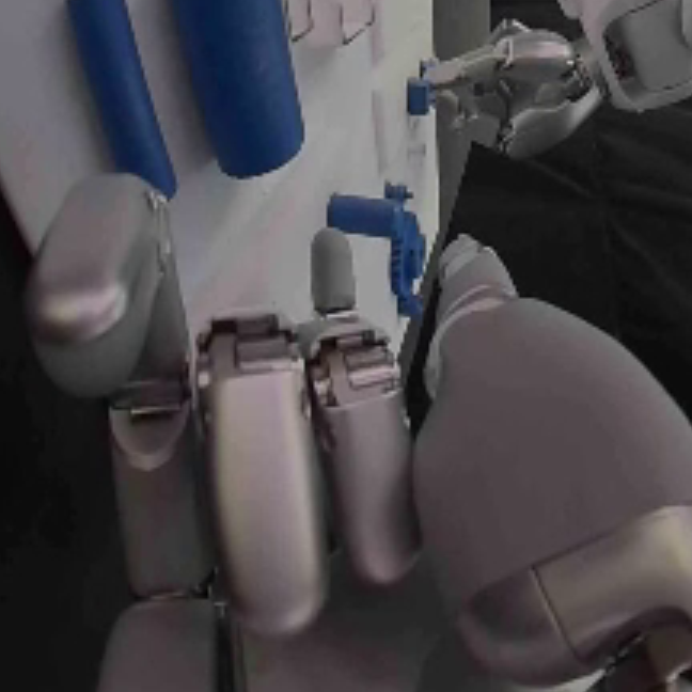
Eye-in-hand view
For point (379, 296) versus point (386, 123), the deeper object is point (379, 296).
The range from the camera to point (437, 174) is 48 centimeters.
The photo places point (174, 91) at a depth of 13 centimeters.
